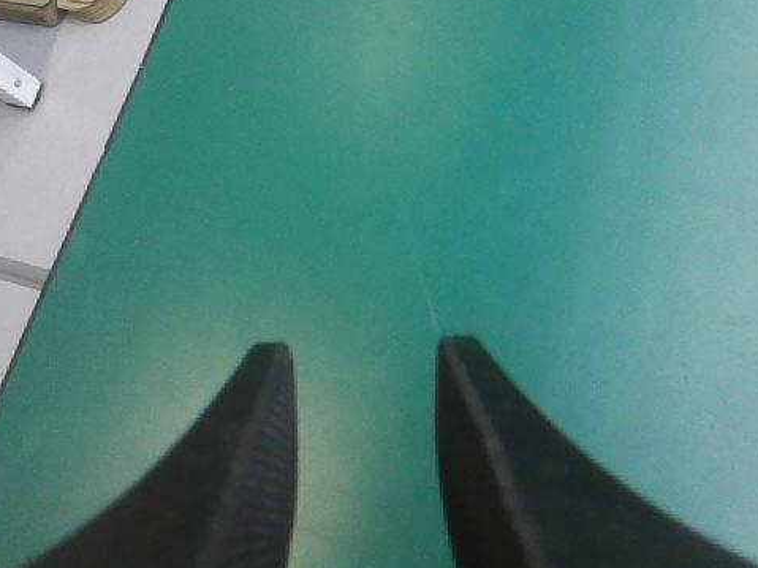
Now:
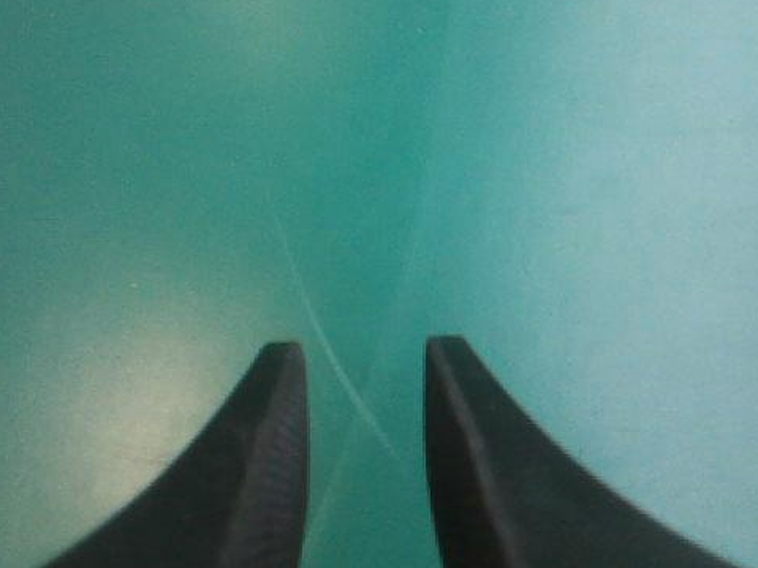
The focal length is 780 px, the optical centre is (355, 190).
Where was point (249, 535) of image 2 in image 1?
on the gripper
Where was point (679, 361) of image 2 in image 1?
out of view
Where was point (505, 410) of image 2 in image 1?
on the gripper
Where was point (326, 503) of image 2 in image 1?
hidden
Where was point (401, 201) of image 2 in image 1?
[569, 261]
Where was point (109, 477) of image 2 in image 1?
hidden
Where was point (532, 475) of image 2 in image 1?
on the gripper
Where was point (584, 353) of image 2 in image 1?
out of view
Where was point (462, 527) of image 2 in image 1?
on the gripper
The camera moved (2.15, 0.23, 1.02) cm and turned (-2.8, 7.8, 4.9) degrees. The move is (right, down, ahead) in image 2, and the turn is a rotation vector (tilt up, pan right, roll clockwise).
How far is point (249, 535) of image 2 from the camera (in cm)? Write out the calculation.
Same point in image 1: it moves with the camera, so can't triangulate
Estimated depth ≈ 7.1 cm
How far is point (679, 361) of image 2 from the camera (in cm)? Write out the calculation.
Same point in image 1: out of view, so can't triangulate
Estimated depth ≈ 23.3 cm
